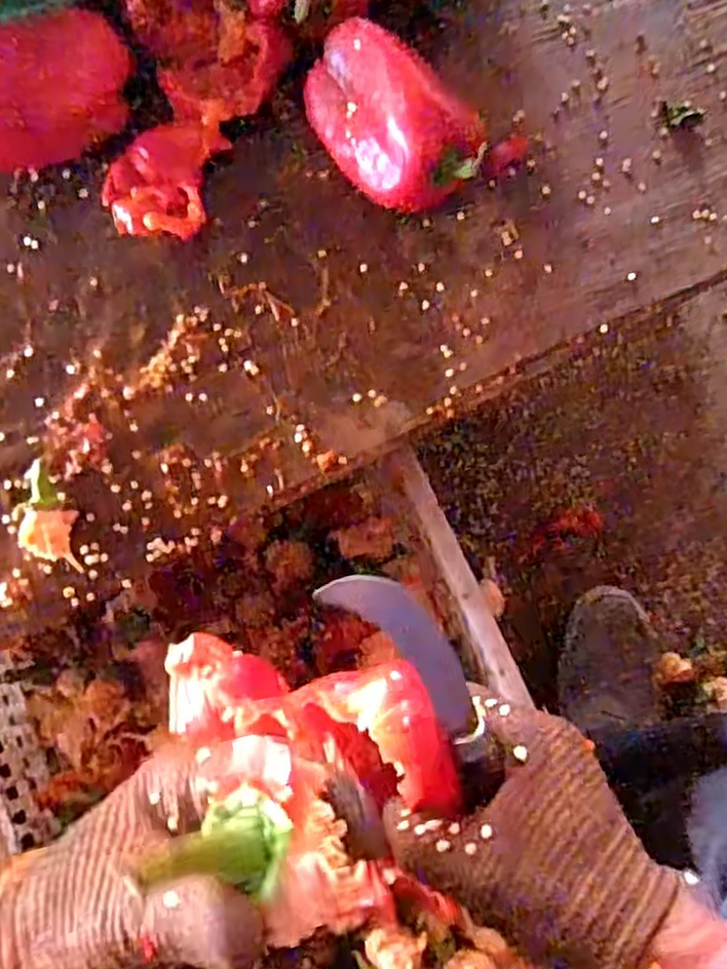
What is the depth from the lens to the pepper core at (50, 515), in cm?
44.4
